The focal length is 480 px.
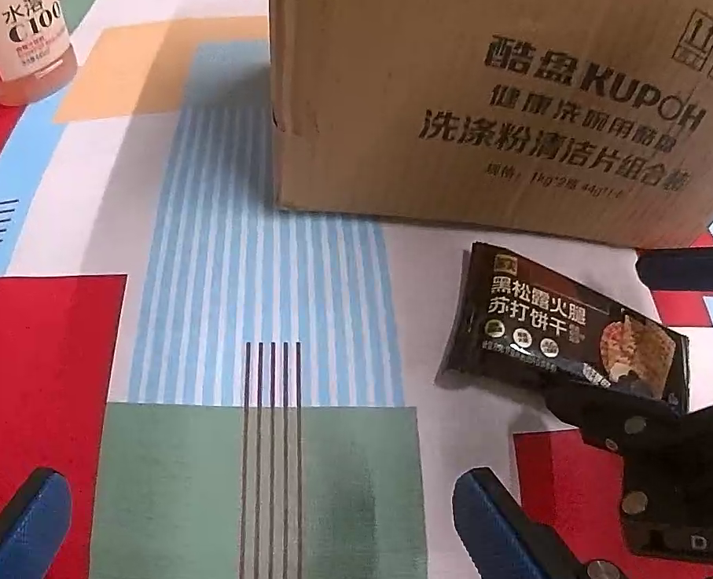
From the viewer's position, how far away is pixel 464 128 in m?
0.167

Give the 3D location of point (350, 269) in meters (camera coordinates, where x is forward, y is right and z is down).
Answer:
(0.196, -0.002, -0.008)

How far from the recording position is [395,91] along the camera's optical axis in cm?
15.3

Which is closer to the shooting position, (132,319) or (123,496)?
(123,496)

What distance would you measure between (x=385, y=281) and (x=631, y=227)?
0.134 metres

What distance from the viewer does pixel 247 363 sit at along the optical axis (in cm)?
16.7

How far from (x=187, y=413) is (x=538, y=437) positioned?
0.129 metres

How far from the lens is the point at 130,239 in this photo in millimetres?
190

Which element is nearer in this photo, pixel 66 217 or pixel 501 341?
pixel 501 341

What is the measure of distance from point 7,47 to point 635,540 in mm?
360

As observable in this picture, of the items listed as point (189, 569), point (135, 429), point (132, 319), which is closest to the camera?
point (189, 569)

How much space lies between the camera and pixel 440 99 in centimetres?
15.6

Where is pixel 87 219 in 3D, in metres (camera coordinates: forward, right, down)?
(0.193, -0.119, -0.034)

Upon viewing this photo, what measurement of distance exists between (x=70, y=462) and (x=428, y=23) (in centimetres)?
18.4

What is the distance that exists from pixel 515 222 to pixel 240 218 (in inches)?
4.85

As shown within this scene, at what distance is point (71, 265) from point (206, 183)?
0.072 meters

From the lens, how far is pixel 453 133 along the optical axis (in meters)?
0.169

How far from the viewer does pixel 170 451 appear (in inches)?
5.70

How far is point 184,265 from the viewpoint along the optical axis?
186 millimetres

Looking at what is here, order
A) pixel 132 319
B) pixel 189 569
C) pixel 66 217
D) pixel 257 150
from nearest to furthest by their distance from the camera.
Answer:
pixel 189 569, pixel 132 319, pixel 66 217, pixel 257 150

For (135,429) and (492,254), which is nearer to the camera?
(135,429)

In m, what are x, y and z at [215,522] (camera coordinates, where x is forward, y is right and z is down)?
(0.135, -0.042, 0.074)

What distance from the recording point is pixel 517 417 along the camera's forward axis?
172 mm
